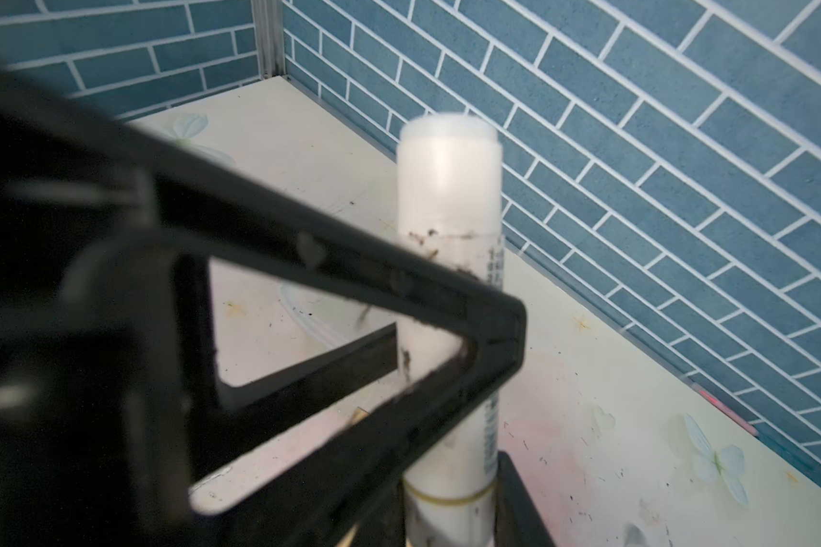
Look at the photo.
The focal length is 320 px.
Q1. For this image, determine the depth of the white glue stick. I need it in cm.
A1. Approx. 6.3 cm

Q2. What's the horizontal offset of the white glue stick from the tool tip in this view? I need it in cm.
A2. Right 0.2 cm

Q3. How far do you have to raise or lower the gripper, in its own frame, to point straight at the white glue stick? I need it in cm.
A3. Up 8.0 cm

